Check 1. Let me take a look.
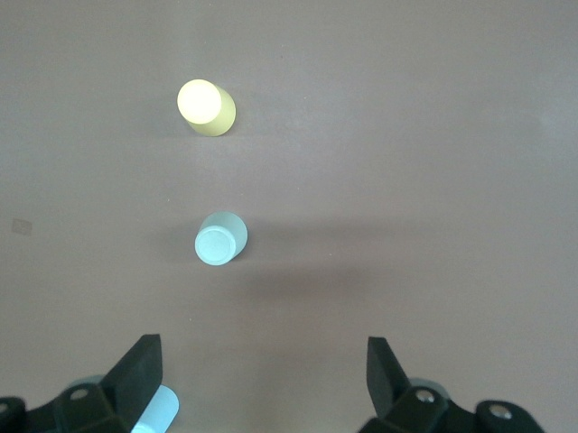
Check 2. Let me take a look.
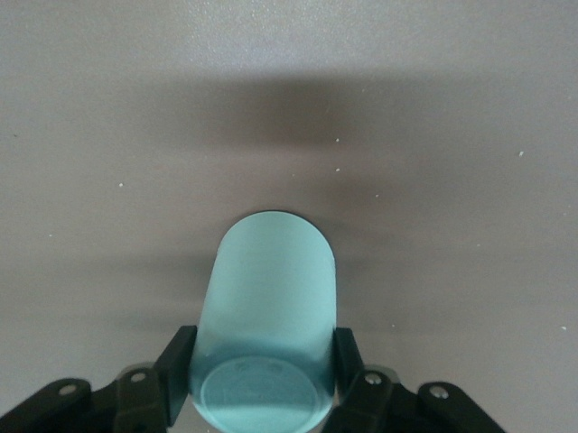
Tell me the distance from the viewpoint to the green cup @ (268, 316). Roughly 130 mm from the viewpoint.
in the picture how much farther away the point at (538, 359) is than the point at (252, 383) 96 mm behind.
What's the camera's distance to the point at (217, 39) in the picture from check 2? Somewhere near 156 mm.
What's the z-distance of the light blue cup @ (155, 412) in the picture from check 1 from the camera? 544 mm, roughly.
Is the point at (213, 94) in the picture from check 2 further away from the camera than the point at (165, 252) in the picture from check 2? No.
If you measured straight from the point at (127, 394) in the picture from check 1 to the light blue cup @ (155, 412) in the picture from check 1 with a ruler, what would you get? Close to 516 mm.
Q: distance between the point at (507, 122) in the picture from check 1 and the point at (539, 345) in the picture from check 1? Close to 388 mm.
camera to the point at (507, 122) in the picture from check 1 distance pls That's 545 mm.
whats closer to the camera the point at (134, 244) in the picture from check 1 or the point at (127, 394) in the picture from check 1 The point at (127, 394) in the picture from check 1 is closer to the camera.
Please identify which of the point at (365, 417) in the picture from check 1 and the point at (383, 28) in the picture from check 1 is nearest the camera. The point at (383, 28) in the picture from check 1.
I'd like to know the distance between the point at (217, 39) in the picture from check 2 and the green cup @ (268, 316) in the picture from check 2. I get 122 mm.
